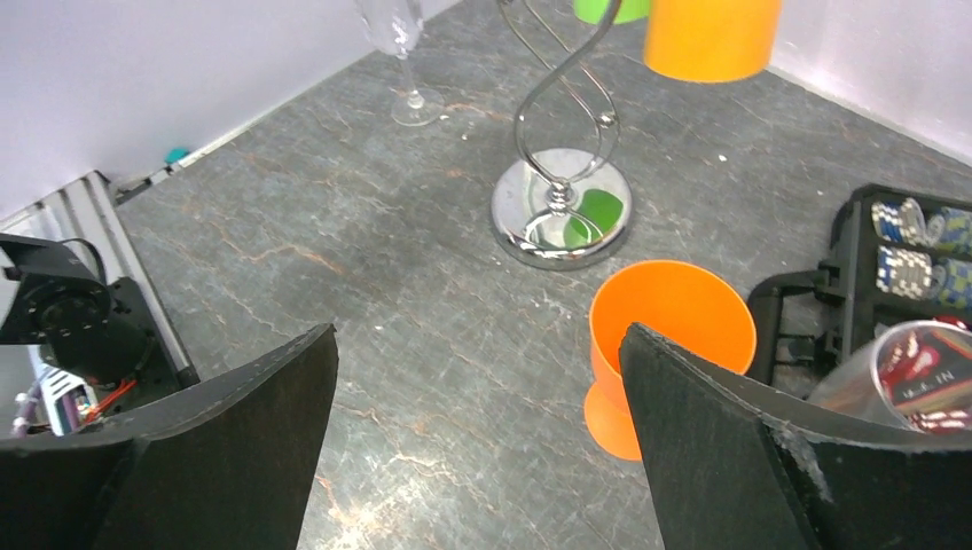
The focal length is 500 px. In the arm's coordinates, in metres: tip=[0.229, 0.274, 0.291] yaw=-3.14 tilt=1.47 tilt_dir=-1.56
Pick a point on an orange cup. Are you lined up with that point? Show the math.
Orange cup: pixel (666, 295)
Where the gripper would land if lowered straight down: (526, 495)
Gap right in the picture ≈ 0.095 m
Gap up in the picture ≈ 0.087 m
Picture right, in the arm's axes = (cos(yaw), sin(yaw)) = (cos(-3.14), sin(-3.14)) = (-1.000, -0.002)
Picture up, in the arm's axes = (-sin(yaw), cos(yaw)) = (0.002, -1.000)
Move = gap right × picture right + gap up × picture up = 0.095 × (-1.000, -0.002) + 0.087 × (0.002, -1.000) = (-0.095, -0.087) m
New position = tip + move = (0.229, 0.274) + (-0.095, -0.087) = (0.134, 0.187) m
Distance to move = √((-0.095)² + (-0.087)²) = 0.129 m
Lined up (within 0.02 m)? 0.129 ≥ 0.02, so no
